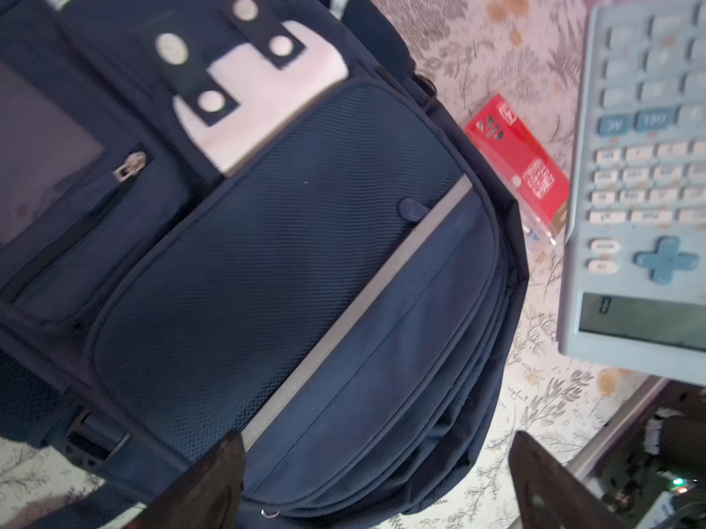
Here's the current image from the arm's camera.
<question>Would pushing the calculator at (x=695, y=120) toward the gripper mean moving it rightward in the camera's view?</question>
<answer>no</answer>
<question>With respect to the zip at (x=118, y=180), does a leftward slide of the gripper in the camera image move it away from it or toward it?</question>
<answer>toward it</answer>
<question>Would a gripper moving from the zip at (x=118, y=180) to the calculator at (x=695, y=120) need to go leftward in the frame?</question>
<answer>no</answer>
<question>If depth keying removed only the more distant of the calculator at (x=695, y=120) and the zip at (x=118, y=180), would the zip at (x=118, y=180) disappear from the picture?</question>
<answer>yes</answer>
